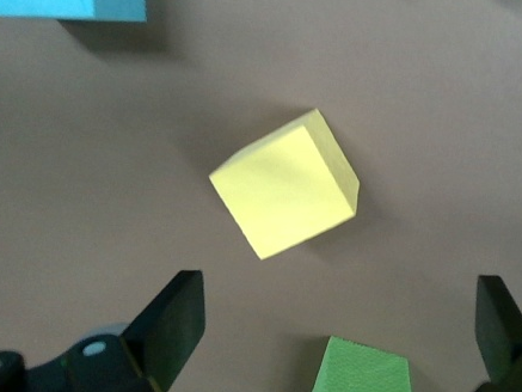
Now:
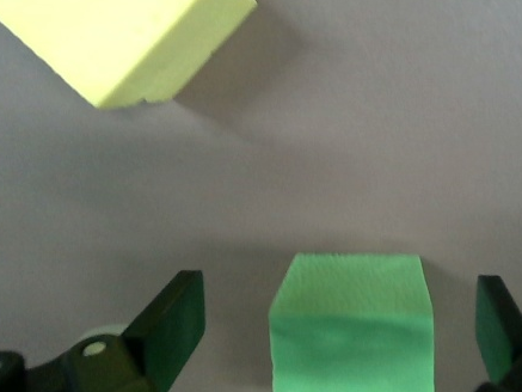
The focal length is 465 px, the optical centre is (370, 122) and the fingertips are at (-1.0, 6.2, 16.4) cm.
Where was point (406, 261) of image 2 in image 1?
[399, 362]
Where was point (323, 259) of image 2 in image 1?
[347, 347]
